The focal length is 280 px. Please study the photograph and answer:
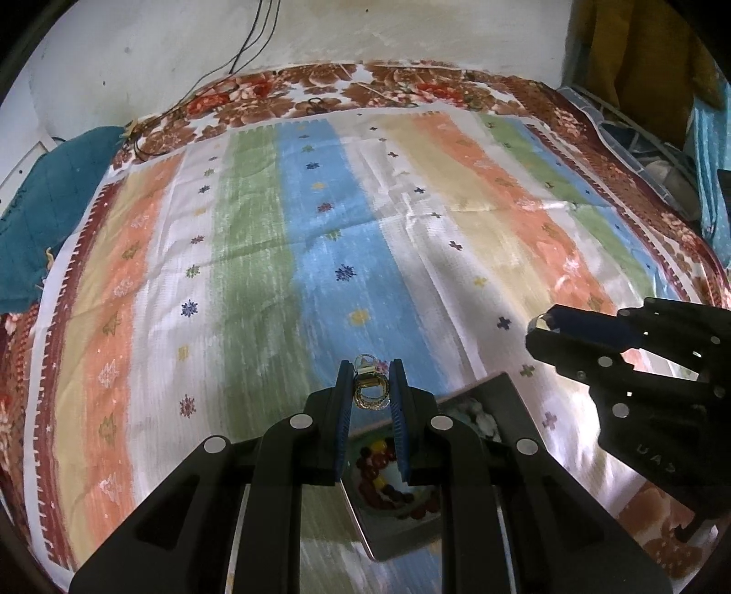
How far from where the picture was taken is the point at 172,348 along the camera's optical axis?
0.803 feet

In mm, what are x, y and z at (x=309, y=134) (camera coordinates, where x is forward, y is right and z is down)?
(489, -124, -341)

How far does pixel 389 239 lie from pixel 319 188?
147 millimetres

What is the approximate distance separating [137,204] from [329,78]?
2.051ft

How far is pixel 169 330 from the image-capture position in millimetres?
256

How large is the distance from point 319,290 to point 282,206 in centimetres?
15.6

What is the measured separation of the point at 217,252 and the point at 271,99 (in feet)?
1.851

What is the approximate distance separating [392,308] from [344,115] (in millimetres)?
521

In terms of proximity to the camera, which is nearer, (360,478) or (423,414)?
(423,414)

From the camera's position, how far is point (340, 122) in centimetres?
52.6

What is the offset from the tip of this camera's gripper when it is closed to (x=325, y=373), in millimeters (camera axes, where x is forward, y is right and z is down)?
(119, -41, 31)

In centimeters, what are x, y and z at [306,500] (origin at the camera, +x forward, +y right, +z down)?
(18.1, -5.1, 16.1)

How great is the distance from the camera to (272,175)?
0.408m

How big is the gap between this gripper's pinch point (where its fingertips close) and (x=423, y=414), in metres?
0.049

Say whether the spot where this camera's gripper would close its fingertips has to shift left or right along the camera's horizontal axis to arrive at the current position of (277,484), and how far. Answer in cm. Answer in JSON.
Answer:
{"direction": "left", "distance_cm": 2.1}

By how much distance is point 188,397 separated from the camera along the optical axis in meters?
0.218

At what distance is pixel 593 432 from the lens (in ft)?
0.681

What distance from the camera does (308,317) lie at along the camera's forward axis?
0.282 m

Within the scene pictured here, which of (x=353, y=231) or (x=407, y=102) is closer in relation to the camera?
(x=353, y=231)

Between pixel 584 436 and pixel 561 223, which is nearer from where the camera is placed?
pixel 584 436

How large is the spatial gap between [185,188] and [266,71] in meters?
0.540

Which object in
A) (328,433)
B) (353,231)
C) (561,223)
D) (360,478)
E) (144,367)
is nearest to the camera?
(328,433)

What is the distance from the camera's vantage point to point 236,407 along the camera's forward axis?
0.721 ft

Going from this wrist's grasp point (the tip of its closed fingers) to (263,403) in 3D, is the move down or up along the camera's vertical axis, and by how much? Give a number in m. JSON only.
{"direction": "down", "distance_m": 0.056}

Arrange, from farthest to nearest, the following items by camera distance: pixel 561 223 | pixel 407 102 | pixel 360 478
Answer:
pixel 407 102 → pixel 561 223 → pixel 360 478

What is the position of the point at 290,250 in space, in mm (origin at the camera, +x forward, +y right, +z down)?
(328, -97, -62)

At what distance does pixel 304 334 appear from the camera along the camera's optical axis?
0.889ft
